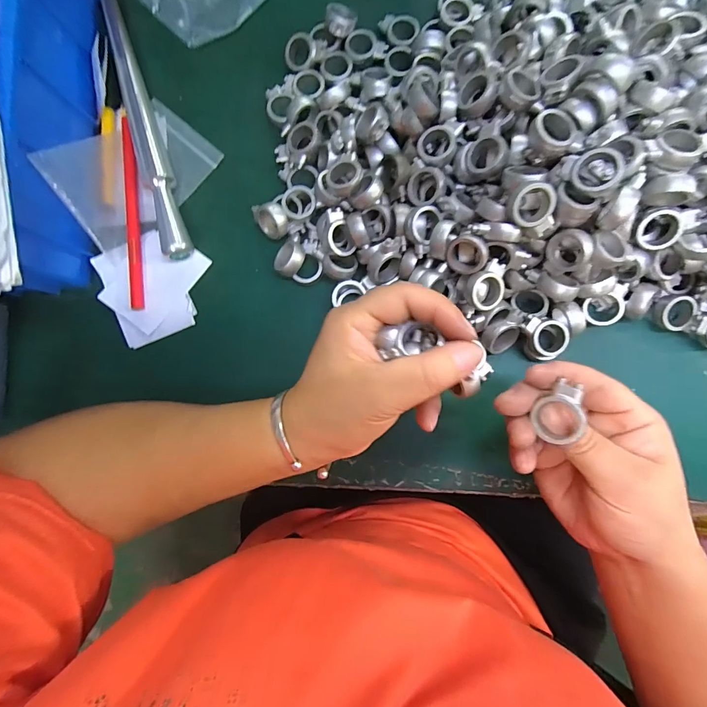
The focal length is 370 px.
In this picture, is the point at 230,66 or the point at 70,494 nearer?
the point at 70,494

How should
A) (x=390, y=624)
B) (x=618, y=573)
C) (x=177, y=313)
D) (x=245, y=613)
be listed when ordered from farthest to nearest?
(x=177, y=313) → (x=618, y=573) → (x=390, y=624) → (x=245, y=613)

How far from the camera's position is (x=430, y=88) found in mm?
255

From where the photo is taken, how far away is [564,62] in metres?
0.23

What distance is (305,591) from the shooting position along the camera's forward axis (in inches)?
7.56

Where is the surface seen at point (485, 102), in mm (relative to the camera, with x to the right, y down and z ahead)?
(88, -167, 236)

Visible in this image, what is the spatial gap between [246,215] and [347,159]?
90mm

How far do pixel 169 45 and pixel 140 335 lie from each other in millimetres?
243

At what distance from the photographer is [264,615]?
6.87 inches

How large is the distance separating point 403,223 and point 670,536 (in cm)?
23.2

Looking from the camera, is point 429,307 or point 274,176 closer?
point 429,307

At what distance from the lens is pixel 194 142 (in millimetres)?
297

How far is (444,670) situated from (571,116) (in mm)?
314

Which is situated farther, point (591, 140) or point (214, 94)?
point (214, 94)

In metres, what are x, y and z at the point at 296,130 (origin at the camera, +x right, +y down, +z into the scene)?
(-0.043, -0.169, 0.274)

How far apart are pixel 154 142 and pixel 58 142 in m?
0.06

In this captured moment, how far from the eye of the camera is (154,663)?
0.15 m

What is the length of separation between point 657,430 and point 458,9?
0.33m

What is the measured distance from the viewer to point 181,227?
282 mm

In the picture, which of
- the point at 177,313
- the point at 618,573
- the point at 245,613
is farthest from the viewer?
the point at 177,313

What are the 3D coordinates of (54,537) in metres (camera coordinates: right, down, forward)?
(-0.137, 0.084, 0.176)

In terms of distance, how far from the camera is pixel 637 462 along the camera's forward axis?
19.0 cm

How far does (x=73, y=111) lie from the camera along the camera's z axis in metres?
0.27
